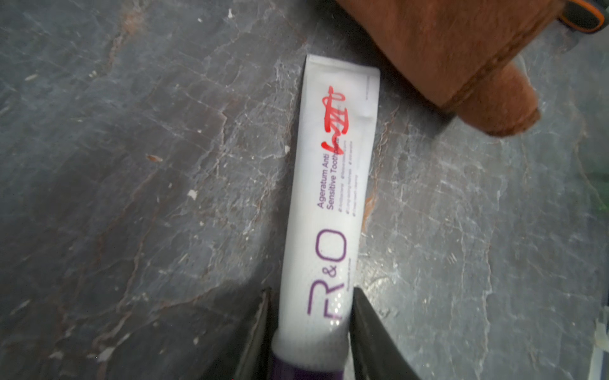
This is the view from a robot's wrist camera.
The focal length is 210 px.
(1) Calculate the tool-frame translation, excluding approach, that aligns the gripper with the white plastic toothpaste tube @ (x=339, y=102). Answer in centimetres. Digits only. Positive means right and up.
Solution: 1.8, 7.3
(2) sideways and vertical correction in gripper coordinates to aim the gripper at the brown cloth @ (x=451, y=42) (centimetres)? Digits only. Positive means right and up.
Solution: 7.0, 9.9
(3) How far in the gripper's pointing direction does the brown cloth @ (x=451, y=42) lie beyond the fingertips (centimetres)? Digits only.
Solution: 5.8
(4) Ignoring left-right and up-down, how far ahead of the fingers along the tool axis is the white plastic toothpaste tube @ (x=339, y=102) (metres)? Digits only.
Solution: 0.062
